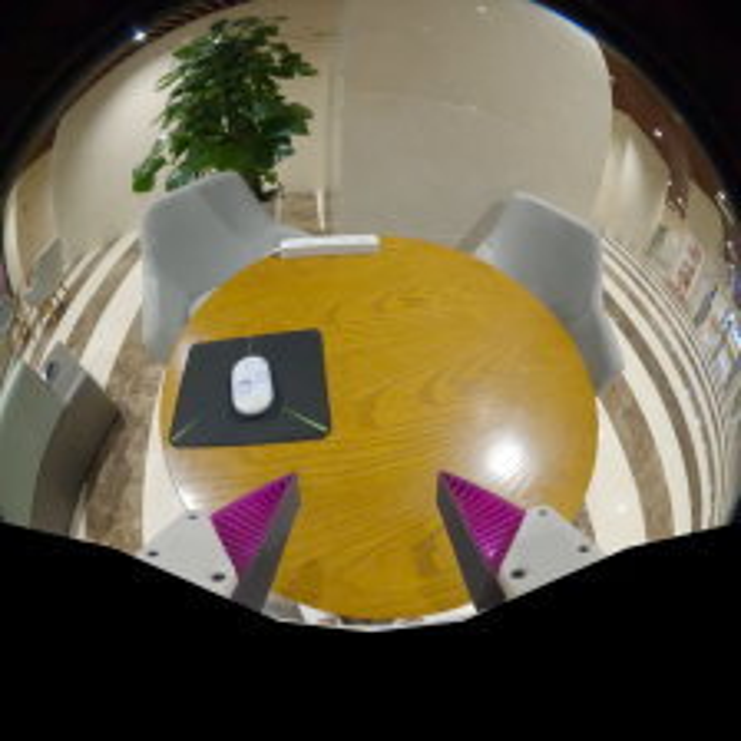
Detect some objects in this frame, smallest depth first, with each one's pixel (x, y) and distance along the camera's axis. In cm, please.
1. black mouse pad: [203, 415], 37.1 cm
2. white computer mouse: [253, 392], 37.3 cm
3. white power strip: [339, 243], 63.5 cm
4. gray chair: [196, 236], 91.1 cm
5. gray chair: [547, 249], 98.4 cm

